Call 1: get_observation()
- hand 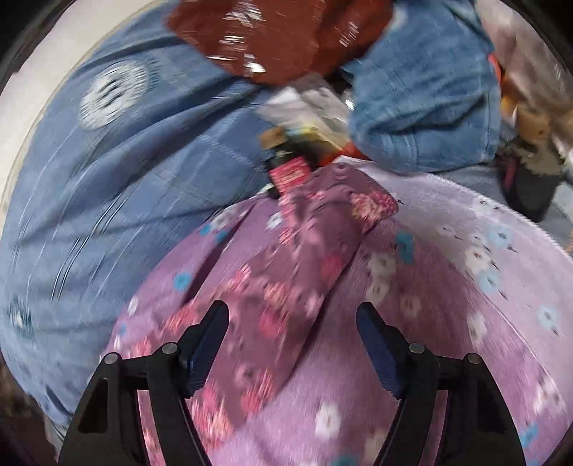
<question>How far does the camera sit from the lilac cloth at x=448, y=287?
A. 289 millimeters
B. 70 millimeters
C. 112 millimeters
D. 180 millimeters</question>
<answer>C.</answer>
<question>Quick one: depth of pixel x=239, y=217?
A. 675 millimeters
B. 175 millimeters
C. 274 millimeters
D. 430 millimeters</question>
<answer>C.</answer>
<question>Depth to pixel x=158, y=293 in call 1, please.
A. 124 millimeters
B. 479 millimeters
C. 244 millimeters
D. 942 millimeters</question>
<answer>C.</answer>
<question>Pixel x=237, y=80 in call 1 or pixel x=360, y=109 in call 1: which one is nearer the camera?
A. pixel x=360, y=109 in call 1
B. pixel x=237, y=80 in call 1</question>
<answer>A.</answer>
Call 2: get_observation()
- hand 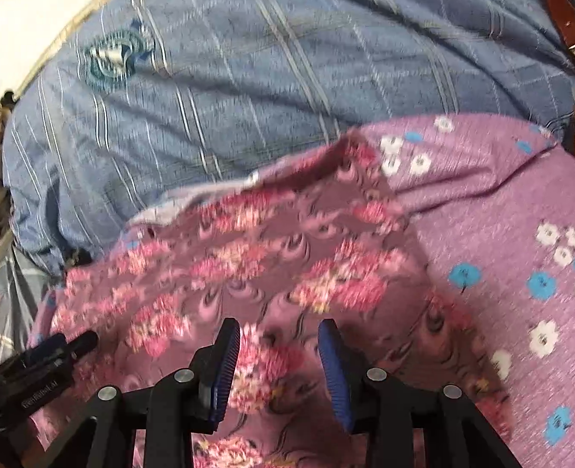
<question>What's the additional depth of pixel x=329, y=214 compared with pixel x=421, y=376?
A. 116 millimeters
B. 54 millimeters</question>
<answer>A.</answer>
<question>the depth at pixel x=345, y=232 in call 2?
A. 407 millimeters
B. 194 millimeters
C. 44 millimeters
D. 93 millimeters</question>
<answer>B.</answer>
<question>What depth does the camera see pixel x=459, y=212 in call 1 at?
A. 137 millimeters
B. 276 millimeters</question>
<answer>A.</answer>
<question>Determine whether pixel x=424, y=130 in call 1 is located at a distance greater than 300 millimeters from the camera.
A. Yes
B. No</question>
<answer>B.</answer>
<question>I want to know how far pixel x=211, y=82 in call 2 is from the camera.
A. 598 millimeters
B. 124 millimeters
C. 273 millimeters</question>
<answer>C.</answer>
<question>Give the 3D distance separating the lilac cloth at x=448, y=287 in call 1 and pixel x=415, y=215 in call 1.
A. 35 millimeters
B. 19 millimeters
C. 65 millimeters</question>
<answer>C.</answer>
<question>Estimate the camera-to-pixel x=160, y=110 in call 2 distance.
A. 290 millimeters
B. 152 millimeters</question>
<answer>A.</answer>
